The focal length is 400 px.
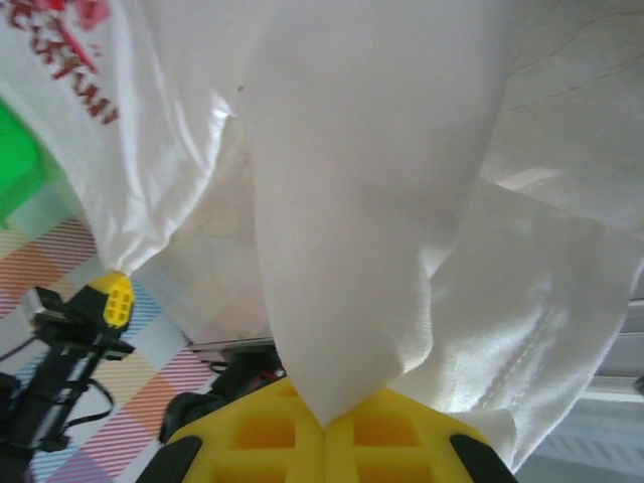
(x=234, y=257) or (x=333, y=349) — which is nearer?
(x=333, y=349)

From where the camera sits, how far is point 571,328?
18.1 centimetres

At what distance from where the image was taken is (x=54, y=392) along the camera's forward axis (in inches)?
17.05

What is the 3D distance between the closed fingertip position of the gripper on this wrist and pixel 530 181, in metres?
0.126

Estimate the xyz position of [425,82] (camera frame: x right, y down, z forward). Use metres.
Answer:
(0.036, -0.054, 0.132)

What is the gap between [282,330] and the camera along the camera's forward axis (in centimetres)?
8.6

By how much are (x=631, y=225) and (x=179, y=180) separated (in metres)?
0.320

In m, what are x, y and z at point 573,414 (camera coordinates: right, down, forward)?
(0.151, 0.101, 0.231)

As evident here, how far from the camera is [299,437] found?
0.063m

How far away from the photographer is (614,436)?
0.733 feet

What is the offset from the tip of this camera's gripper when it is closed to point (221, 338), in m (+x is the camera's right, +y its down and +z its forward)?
(-0.151, 0.115, 0.527)

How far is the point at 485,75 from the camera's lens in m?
0.136

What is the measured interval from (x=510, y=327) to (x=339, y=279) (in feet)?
0.461

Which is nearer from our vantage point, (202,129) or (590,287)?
(590,287)

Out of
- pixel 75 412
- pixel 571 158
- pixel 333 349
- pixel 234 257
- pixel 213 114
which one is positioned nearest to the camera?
pixel 333 349

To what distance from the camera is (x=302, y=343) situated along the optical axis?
0.269ft

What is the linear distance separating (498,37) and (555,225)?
81mm

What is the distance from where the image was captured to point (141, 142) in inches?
13.98

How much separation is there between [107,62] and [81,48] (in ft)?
0.113

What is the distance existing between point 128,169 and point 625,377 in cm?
43.4

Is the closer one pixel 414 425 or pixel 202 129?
pixel 414 425

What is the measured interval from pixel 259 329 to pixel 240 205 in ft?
0.700

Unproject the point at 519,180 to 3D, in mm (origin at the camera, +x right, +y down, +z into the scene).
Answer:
(85, -26, 165)

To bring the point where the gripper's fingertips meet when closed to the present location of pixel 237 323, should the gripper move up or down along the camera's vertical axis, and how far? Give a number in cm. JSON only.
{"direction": "down", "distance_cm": 7.1}

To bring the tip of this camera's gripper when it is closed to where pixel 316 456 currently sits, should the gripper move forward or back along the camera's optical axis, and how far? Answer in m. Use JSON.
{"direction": "back", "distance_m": 0.035}

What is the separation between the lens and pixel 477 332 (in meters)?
0.196

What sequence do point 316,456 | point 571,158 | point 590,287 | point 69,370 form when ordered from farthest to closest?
point 69,370, point 590,287, point 571,158, point 316,456
